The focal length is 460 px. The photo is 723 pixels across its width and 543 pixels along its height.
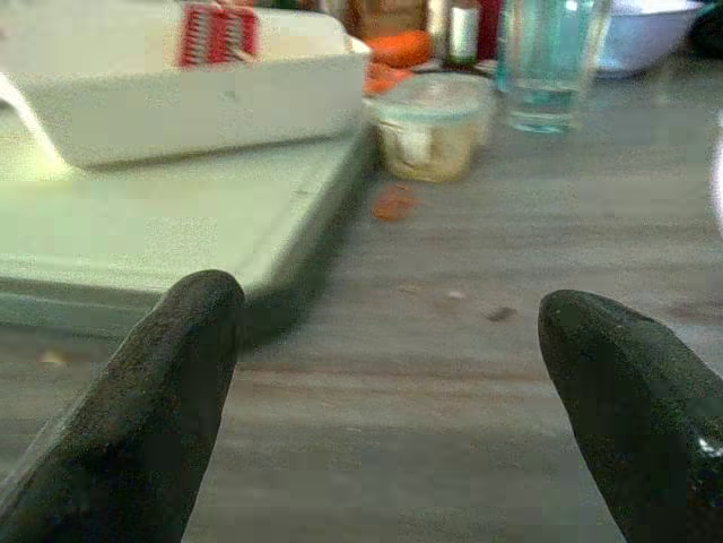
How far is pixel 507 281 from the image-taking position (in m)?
0.201

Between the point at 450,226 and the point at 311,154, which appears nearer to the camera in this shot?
the point at 450,226

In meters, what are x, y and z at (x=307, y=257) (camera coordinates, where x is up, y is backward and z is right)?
(0.006, -0.185, -0.025)

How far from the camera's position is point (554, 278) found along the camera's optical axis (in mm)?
200

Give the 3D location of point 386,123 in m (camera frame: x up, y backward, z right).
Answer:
(0.088, -0.270, 0.010)

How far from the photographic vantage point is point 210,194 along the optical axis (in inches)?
9.42

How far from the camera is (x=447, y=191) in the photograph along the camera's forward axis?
27.4cm

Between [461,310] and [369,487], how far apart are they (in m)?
0.082

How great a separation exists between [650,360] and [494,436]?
80mm

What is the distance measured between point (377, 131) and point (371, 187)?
3.6 cm

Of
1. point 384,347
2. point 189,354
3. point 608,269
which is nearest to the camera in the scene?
point 189,354

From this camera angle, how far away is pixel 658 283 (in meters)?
0.195

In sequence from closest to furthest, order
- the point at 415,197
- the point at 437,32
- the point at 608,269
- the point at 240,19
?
the point at 608,269
the point at 415,197
the point at 240,19
the point at 437,32

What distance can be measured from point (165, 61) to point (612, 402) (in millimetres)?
298

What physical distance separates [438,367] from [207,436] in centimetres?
10.0

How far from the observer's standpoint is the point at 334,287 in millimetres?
201

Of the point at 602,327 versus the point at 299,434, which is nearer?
the point at 602,327

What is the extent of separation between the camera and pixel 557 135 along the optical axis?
34.7cm

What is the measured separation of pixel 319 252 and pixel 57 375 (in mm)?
109

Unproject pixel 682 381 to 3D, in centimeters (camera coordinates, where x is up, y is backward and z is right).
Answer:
(-1.5, -6.3, 4.3)

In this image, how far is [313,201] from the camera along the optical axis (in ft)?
0.740

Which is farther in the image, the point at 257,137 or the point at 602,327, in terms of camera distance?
the point at 257,137

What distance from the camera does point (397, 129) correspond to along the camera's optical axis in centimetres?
26.7
